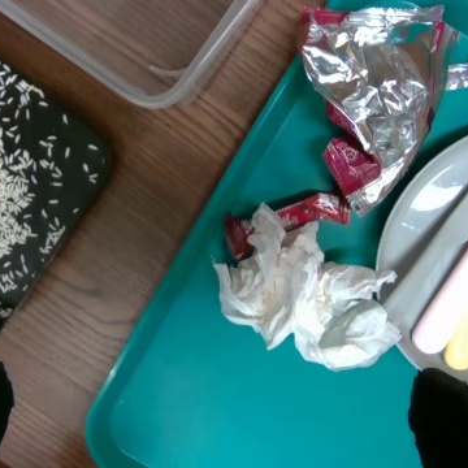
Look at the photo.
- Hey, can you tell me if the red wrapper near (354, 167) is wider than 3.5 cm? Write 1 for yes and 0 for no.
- 0
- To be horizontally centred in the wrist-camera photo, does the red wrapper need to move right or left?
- Left.
